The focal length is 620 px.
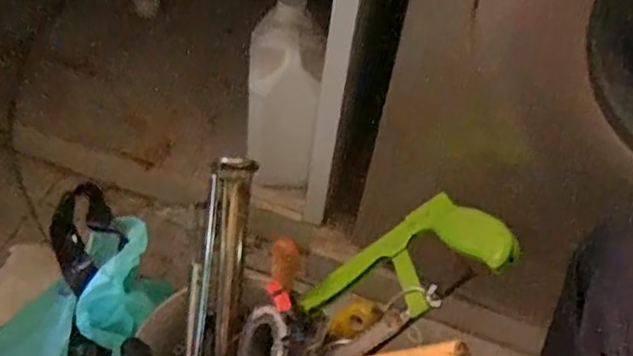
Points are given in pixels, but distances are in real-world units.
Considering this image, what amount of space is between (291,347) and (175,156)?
0.41 meters

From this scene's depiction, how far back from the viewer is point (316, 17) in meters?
0.73

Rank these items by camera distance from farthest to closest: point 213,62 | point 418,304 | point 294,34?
point 213,62 → point 294,34 → point 418,304

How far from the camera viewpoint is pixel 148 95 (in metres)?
0.85

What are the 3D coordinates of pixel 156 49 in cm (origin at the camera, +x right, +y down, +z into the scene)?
(-21.3, -17.1, 81.4)

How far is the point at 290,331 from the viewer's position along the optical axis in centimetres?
58.8

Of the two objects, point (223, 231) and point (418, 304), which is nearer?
point (418, 304)

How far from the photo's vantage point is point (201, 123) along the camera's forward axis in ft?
2.88

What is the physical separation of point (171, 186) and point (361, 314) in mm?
421

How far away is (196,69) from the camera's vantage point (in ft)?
2.75

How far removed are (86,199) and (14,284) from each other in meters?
0.23

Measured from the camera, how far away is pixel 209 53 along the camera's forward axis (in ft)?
2.68

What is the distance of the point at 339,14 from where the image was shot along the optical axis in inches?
24.05

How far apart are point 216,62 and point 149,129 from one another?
0.477ft

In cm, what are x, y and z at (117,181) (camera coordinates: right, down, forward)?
(-29.5, 0.5, 90.7)

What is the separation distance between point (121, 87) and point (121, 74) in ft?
0.06

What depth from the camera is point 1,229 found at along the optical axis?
82.6 cm

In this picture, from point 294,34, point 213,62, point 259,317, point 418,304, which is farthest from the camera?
point 213,62

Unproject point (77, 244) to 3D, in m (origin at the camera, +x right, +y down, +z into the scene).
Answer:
(-0.248, 0.069, 0.632)

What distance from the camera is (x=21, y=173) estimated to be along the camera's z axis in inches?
33.98

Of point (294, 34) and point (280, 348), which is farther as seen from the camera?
point (294, 34)

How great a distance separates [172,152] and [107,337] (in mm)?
354

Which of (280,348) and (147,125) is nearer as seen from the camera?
(280,348)
